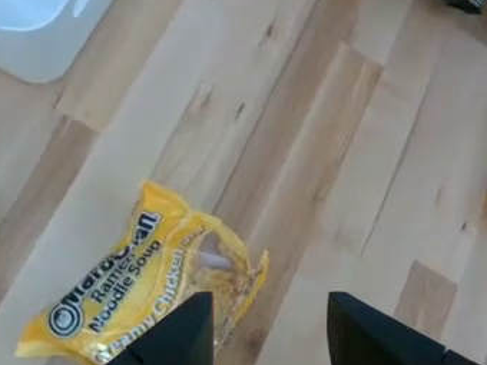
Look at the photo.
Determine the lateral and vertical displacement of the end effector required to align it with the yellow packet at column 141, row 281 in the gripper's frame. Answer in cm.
left: 6.6 cm, down: 7.4 cm
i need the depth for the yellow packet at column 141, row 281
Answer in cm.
roughly 29.7 cm
